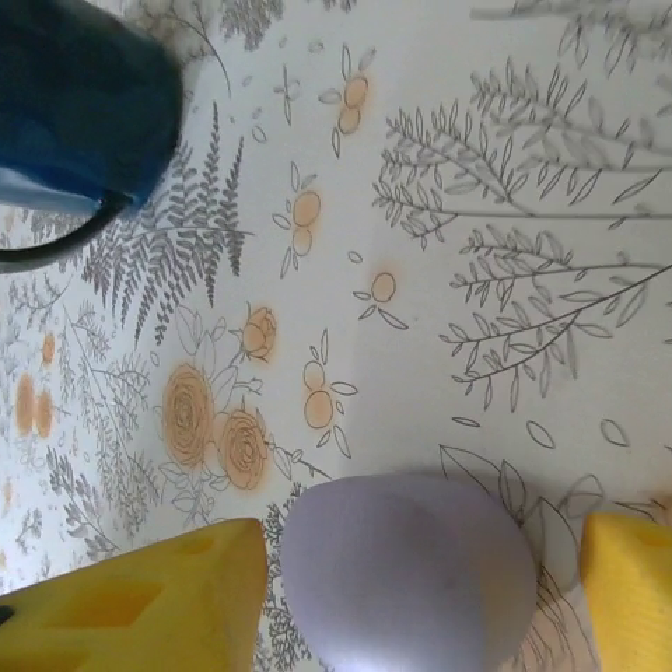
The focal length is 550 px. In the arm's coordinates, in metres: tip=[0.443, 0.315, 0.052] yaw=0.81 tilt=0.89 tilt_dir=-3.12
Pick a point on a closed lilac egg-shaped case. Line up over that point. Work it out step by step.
Closed lilac egg-shaped case: at (410, 567)
Where the gripper would land: (447, 537)
Error right in the picture ≈ -0.007 m
Error up in the picture ≈ -0.005 m
Picture right, in the arm's axes = (cos(yaw), sin(yaw)) = (cos(0.81), sin(0.81)) = (0.689, 0.724)
Picture up, in the arm's axes = (-sin(yaw), cos(yaw)) = (-0.724, 0.689)
Move = error right × picture right + error up × picture up = -0.007 × (0.689, 0.724) + (-0.005) × (-0.724, 0.689) = (-0.001, -0.009) m
Target = tip + move = (0.443, 0.315) + (-0.001, -0.009) = (0.442, 0.306) m
Length of the move = √((-0.001)² + (-0.009)²) = 0.009 m
Already lined up (within 0.02 m)? 0.009 < 0.02, so yes
